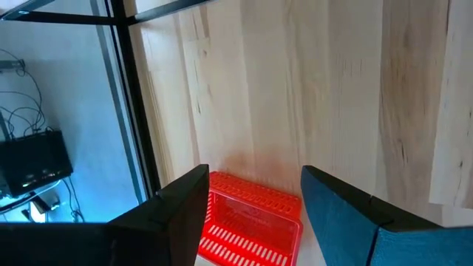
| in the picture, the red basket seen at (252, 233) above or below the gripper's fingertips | below |
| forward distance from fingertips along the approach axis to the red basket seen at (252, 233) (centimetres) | 17.4 |
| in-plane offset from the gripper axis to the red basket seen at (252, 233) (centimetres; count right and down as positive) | (0.9, 19.0) |
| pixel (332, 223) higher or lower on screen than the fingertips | lower |
